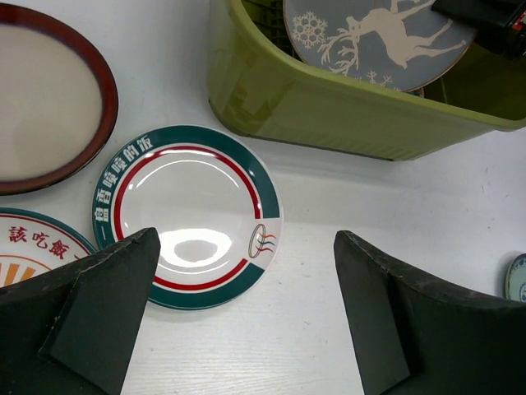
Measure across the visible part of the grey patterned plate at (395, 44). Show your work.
Actual size ≈ 19.2 cm
Edges: (293, 45), (468, 45)
Size in pixels = 468 − 293 = 175 px
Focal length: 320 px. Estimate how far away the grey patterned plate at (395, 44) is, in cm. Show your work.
Distance from the camera = focal length × actual size ÷ size in pixels = 320 × 19.2 ÷ 175 = 35.1 cm
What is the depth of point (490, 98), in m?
0.41
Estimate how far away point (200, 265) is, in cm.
34.3
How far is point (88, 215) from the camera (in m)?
0.32
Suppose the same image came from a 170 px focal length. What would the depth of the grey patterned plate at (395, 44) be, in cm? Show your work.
Distance from the camera = focal length × actual size ÷ size in pixels = 170 × 19.2 ÷ 175 = 18.7 cm
